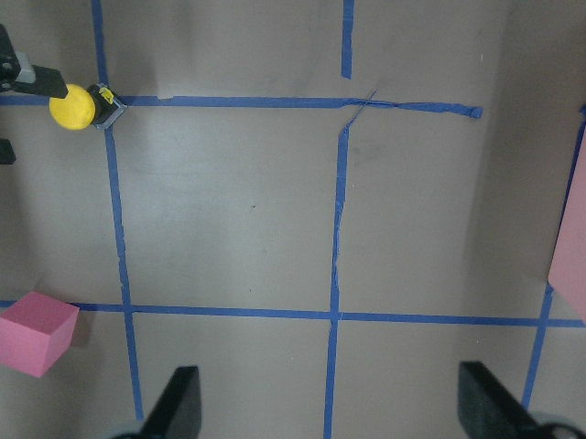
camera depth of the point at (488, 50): 40 centimetres
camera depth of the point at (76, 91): 36 centimetres
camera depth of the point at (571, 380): 50 centimetres
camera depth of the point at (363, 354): 50 centimetres
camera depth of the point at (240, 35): 41 centimetres
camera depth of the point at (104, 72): 42 centimetres
